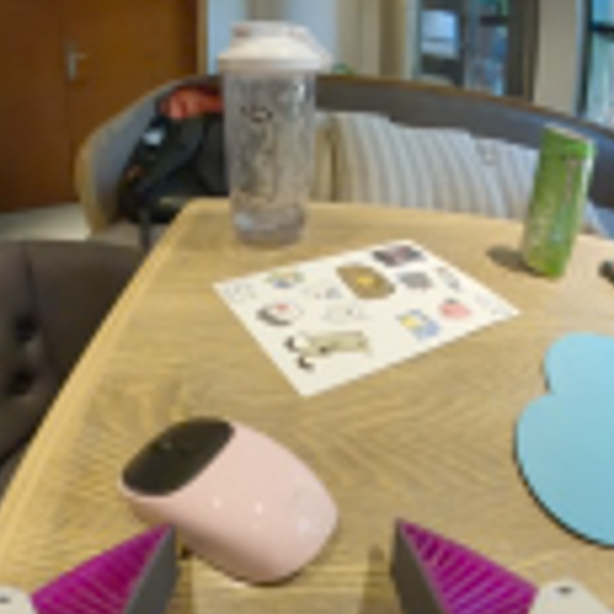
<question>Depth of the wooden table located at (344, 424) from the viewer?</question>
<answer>259 mm</answer>
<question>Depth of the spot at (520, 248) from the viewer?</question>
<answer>459 mm</answer>
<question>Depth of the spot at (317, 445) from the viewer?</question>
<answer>245 mm</answer>
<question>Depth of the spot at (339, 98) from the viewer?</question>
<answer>1403 mm</answer>
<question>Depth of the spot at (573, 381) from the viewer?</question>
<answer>295 mm</answer>
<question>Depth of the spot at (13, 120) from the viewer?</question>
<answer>2546 mm</answer>
